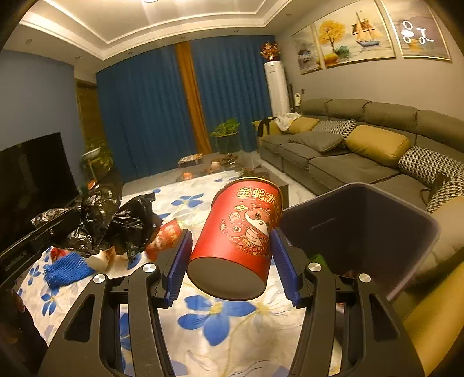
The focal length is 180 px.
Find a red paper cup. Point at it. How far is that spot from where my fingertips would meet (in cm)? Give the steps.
Where the fingertips would meet: pixel (232, 239), depth ~ 12.9 cm
Red paper cup: pixel (229, 263), depth ~ 9.1 cm
Ahead = object depth - fingertip depth = 9.1 - 12.9 = -3.8 cm
Right of the fingertips ~ -0.2 cm
Down from the fingertips ~ 0.3 cm
Total distance = sqrt(ahead**2 + right**2 + down**2) = sqrt((-3.8)**2 + (-0.2)**2 + 0.3**2) = 3.8 cm
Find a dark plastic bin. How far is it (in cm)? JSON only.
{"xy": [361, 228], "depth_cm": 31.4}
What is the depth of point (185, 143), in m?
3.205
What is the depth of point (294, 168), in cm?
181.5
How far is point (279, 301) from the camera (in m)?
0.199
